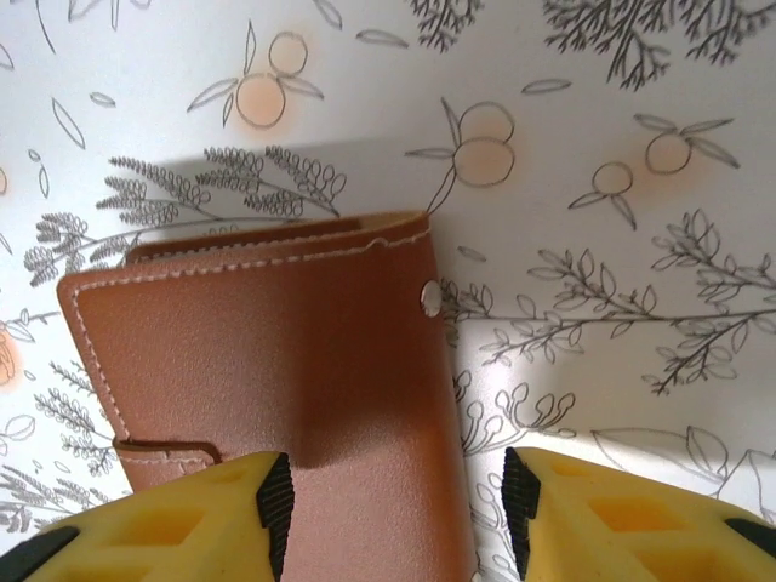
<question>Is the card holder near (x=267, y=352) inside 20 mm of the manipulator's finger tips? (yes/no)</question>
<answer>No</answer>
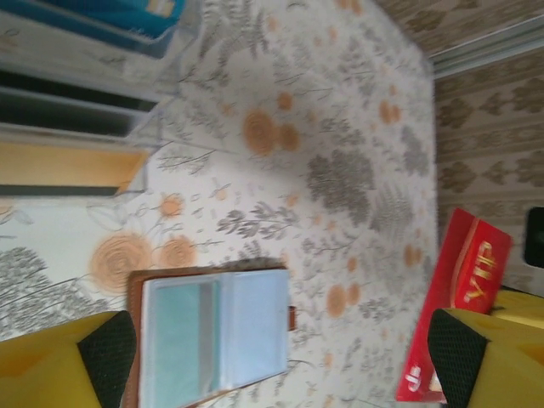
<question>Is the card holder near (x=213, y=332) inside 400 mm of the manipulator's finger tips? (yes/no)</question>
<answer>Yes</answer>
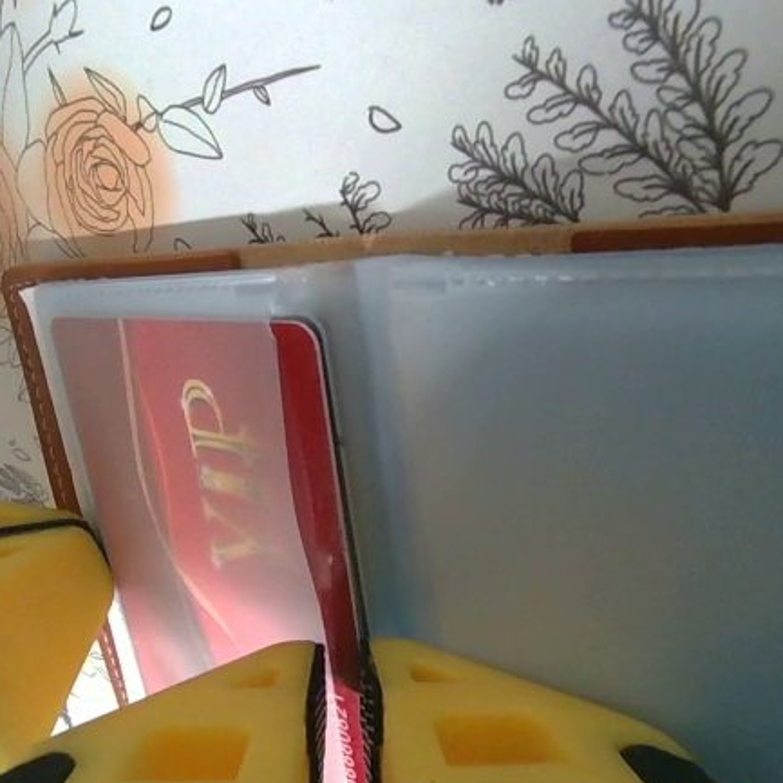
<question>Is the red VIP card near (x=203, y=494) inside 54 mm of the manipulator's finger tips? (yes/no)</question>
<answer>Yes</answer>
